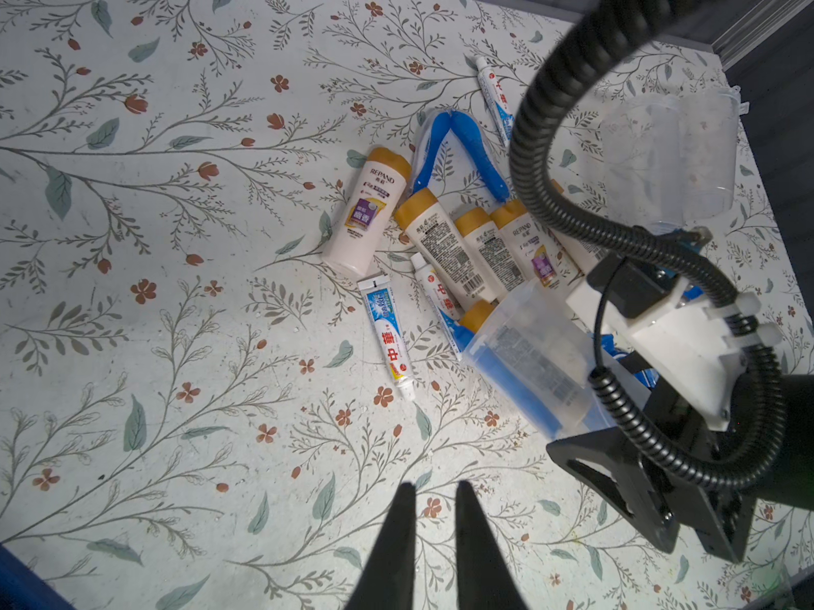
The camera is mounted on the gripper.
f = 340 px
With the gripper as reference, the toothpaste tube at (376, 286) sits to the left.
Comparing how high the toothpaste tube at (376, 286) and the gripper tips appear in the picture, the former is higher.
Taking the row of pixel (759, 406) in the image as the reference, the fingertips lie below it.
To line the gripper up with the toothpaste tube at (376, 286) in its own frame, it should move 47 millimetres left and 34 millimetres down.
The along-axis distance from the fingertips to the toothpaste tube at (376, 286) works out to 212 millimetres.
